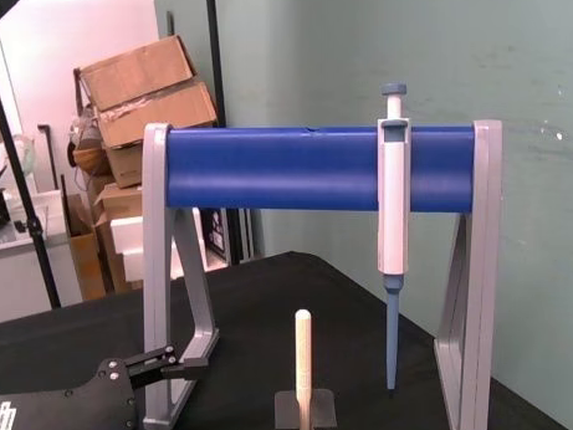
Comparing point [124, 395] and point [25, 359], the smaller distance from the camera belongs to point [124, 395].
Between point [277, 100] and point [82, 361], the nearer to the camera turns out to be point [82, 361].
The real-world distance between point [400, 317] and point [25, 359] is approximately 18.5 inches.
